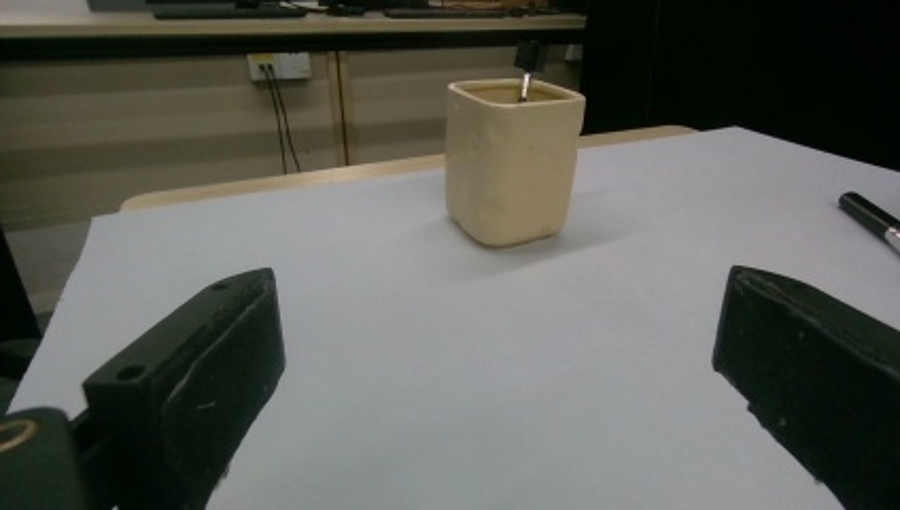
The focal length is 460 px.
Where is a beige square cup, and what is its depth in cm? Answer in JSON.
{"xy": [510, 137], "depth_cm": 30.2}
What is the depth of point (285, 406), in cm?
22.0
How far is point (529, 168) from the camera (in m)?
0.320
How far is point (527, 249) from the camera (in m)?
0.356
